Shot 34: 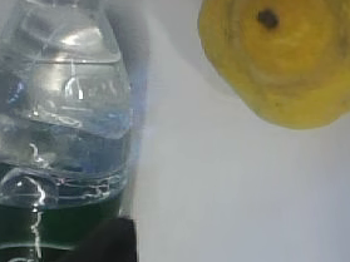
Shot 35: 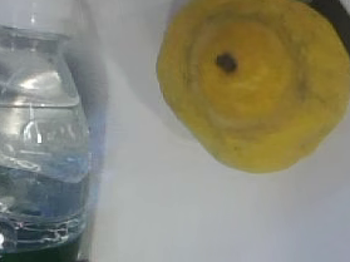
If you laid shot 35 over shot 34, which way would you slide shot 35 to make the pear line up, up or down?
Up.
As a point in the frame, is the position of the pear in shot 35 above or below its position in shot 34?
Below.
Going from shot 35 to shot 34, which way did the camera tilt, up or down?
Down.
